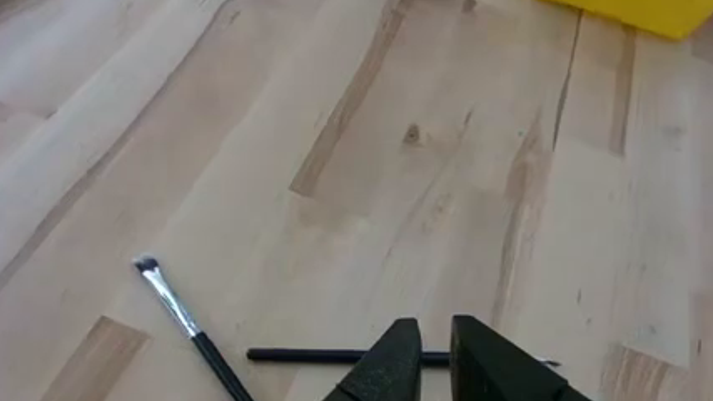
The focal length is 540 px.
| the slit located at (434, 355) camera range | 23.1 centimetres |
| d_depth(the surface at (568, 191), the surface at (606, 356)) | 5.9 centimetres |
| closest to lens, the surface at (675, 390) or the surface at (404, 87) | the surface at (675, 390) |
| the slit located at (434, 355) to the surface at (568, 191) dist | 13.3 centimetres |
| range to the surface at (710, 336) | 25.6 centimetres |
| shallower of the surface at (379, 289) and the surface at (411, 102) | the surface at (379, 289) |
